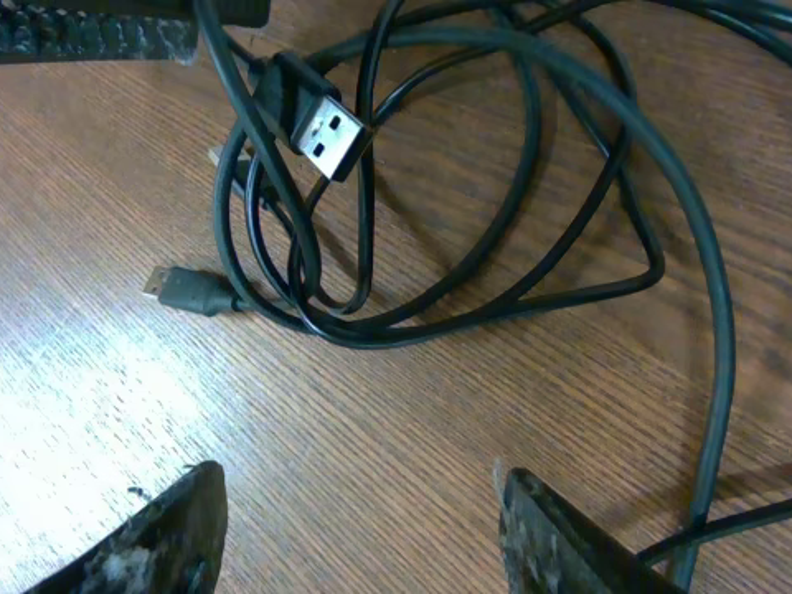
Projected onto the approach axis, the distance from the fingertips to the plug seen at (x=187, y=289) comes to 11 centimetres.
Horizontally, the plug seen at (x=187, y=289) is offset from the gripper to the left.
